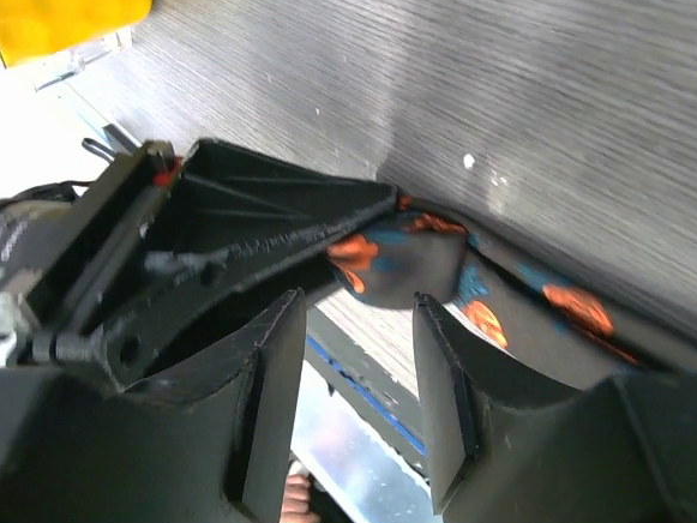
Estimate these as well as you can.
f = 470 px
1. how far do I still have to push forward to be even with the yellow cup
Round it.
14 centimetres
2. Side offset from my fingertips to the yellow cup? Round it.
Left: 15 centimetres
